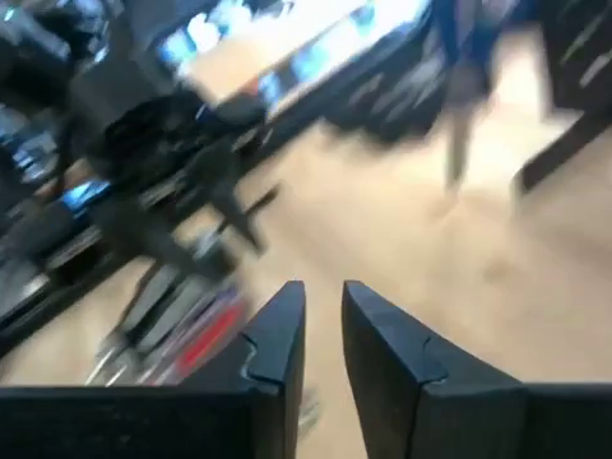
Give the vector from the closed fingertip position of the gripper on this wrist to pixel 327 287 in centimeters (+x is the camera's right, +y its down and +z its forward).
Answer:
(0.8, 2.6, 20.7)

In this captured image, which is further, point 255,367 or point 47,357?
point 47,357

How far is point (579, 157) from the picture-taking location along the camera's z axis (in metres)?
0.290

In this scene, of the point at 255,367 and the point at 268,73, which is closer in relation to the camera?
the point at 255,367

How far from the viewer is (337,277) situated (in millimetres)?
320

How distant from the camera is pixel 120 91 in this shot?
222 mm

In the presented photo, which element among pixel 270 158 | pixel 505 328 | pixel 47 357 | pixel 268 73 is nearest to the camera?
pixel 505 328

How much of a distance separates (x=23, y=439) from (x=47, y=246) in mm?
223

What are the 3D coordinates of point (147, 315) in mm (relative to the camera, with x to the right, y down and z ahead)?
(-137, 74, 354)

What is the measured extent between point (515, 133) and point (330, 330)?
0.222 m

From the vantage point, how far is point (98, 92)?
220 mm

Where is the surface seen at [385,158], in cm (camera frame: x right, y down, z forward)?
(7.8, -7.0, 41.0)

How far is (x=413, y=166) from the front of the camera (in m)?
0.378

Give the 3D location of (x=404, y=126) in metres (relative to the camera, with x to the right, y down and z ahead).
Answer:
(0.099, -0.103, 0.417)

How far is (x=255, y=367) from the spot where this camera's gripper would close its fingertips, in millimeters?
50

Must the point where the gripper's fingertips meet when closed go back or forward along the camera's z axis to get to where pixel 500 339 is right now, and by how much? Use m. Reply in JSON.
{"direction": "forward", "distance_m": 0.113}

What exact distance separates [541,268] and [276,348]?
22.4 cm

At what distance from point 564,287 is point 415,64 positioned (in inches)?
13.48

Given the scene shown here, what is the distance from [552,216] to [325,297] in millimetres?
160

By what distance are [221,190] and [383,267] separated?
0.419ft

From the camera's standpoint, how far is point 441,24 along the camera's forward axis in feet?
0.722

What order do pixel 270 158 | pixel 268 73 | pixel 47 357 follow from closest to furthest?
pixel 47 357
pixel 270 158
pixel 268 73

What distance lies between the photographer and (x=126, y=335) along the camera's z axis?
1.149ft

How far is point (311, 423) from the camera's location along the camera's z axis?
23.8 cm

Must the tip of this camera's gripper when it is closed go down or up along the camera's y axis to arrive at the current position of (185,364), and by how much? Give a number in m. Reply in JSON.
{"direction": "down", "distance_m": 0.080}

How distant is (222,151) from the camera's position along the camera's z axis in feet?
0.913
